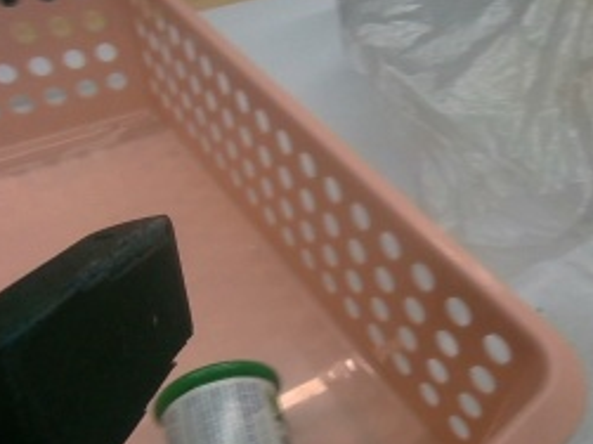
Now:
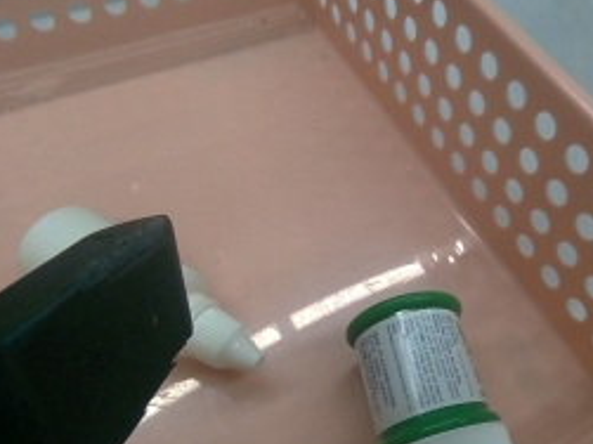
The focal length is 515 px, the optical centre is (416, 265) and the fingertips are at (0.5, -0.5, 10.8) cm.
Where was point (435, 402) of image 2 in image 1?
out of view
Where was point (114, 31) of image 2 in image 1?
out of view
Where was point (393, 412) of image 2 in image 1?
out of view
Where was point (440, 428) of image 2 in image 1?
out of view
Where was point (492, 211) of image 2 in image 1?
[321, 279]
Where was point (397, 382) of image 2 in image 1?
out of view
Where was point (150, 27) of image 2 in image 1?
[15, 132]
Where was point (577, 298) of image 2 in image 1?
[398, 352]
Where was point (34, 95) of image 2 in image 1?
out of view
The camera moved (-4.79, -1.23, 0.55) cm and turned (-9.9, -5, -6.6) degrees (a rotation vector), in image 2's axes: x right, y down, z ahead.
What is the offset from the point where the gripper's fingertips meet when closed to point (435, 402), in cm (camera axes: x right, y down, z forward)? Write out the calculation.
In image 1: out of view, so can't triangulate
Depth by eye ~ 14.1 cm
Right of the camera = (x - centre x) * depth / focal length = (435 - 416) * 14.1 / 515 = 0.5 cm
Down from the camera = (y - centre y) * depth / focal length = (402 - 265) * 14.1 / 515 = 3.8 cm
From the fingertips = (right, down, depth) - fingertips = (0.5, 3.8, 14.1) - (0.5, -0.5, 10.8) = (0.0, 4.3, 3.3) cm
Between the fingers? no
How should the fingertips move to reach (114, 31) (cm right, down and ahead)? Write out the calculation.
In image 1: out of view, so can't triangulate
Depth by eye ~ 23.6 cm
Right of the camera ~ -14.0 cm
Down from the camera ~ -10.8 cm
From the fingertips = (right, down, depth) - fingertips = (-14.0, -10.8, 23.6) - (0.5, -0.5, 10.8) = (-14.5, -10.3, 12.8) cm
Between the fingers? no
